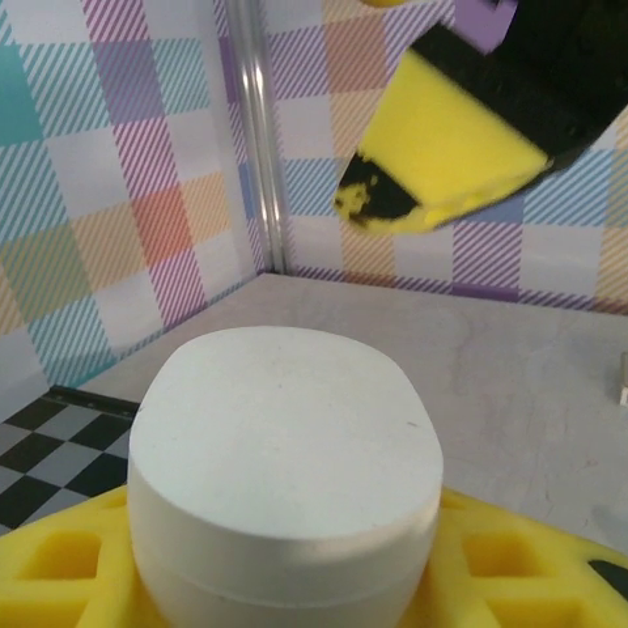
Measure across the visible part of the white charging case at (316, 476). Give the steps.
True size ≈ 3.4 cm
Endpoints: (128, 476), (441, 476)
Apparent size = 441 - 128 = 313 px
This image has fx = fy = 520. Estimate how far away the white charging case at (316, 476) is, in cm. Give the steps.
Distance = focal length * true size / apparent size = 520 * 3.4 / 313 = 5.6 cm
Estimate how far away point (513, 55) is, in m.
0.158
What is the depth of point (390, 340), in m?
0.567
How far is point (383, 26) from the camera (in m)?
0.644
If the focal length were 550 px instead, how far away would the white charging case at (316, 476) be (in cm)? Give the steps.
Distance = focal length * true size / apparent size = 550 * 3.4 / 313 = 6.0 cm
